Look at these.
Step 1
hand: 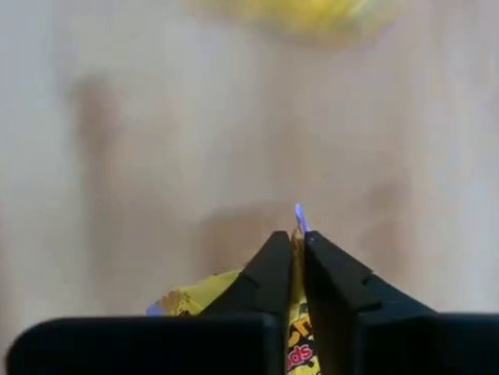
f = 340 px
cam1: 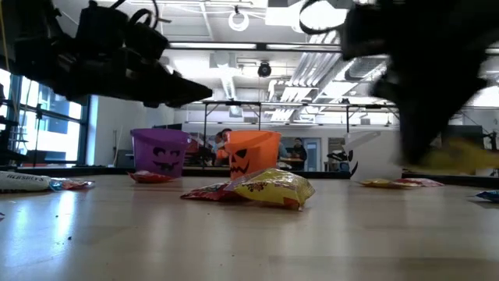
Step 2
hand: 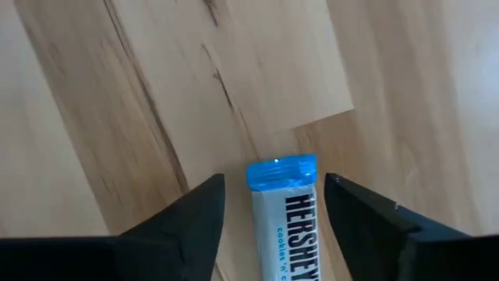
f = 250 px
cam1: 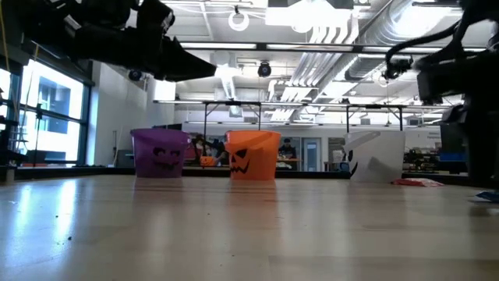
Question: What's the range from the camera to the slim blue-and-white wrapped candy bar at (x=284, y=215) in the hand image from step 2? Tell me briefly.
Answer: Estimated at 114 mm.

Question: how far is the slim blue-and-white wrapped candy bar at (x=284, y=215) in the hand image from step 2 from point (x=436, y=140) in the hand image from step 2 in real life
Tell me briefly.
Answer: Looks like 86 mm.

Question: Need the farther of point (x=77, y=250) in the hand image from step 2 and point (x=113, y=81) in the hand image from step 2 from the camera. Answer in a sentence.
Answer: The more distant is point (x=113, y=81) in the hand image from step 2.

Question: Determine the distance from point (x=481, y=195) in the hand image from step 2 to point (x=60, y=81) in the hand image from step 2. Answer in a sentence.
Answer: I get 215 mm.

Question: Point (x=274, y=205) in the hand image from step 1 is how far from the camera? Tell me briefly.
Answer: 146 mm, roughly.

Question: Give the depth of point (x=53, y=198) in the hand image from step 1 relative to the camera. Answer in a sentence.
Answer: The depth is 148 mm.

